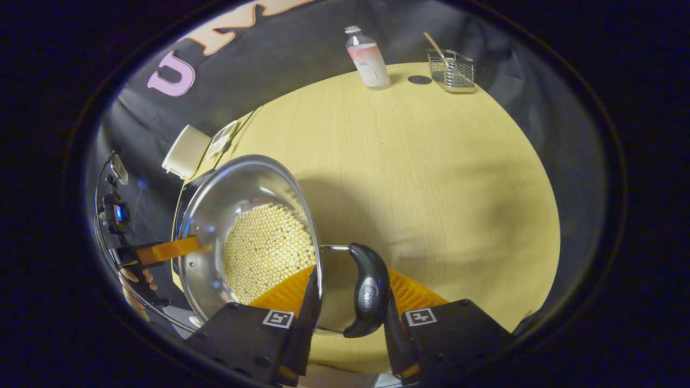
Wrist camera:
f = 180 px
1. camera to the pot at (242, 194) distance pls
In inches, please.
8.3 in
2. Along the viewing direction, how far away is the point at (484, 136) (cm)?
18.3 cm
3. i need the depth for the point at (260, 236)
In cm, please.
20.6 cm
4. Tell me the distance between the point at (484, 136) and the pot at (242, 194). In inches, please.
14.7 in
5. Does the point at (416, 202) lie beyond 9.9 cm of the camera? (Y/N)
Y
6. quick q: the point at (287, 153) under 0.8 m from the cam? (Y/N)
Y
